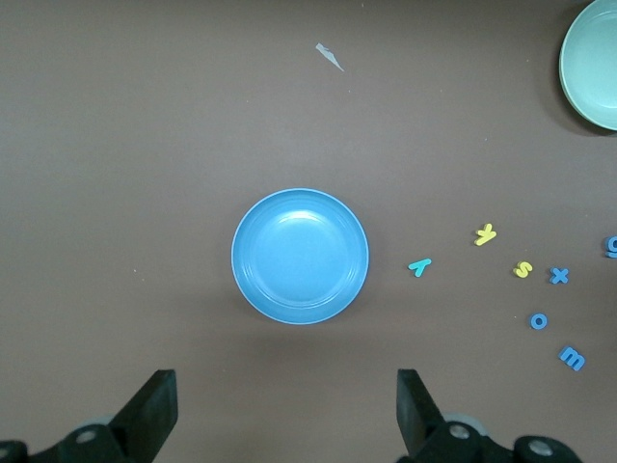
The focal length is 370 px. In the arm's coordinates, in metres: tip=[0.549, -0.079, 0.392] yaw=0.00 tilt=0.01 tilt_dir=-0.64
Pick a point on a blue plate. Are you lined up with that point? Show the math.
Blue plate: pixel (301, 246)
Where the gripper would land: (303, 253)
Error right in the image ≈ -0.003 m
Error up in the image ≈ 0.010 m
Image right, in the arm's axes = (cos(yaw), sin(yaw)) = (cos(0.00), sin(0.00)) = (1.000, 0.000)
Image up, in the arm's axes = (-sin(yaw), cos(yaw)) = (0.000, 1.000)
Move = error right · image right + error up · image up = -0.003 · (1.000, 0.000) + 0.010 · (0.000, 1.000) = (-0.003, 0.010) m
New position = tip + move = (0.549, -0.079) + (-0.003, 0.010) = (0.546, -0.069) m
Length of the move = √((-0.003)² + 0.010²) = 0.010 m
Lined up (within 0.02 m)? 0.010 < 0.02, so yes
